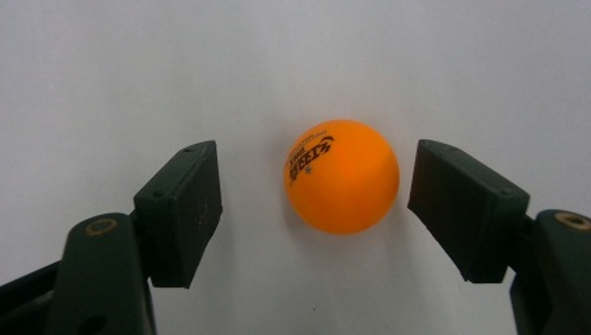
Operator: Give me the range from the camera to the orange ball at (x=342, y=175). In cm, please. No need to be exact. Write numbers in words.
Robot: Nine centimetres.
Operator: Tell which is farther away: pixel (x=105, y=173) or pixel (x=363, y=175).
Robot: Pixel (x=105, y=173).
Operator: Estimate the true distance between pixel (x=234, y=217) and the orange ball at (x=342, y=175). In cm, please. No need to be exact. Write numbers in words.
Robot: Six centimetres.
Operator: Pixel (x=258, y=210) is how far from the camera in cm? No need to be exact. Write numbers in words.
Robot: Thirteen centimetres.
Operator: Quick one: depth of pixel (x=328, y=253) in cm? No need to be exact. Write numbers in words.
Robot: Thirteen centimetres.
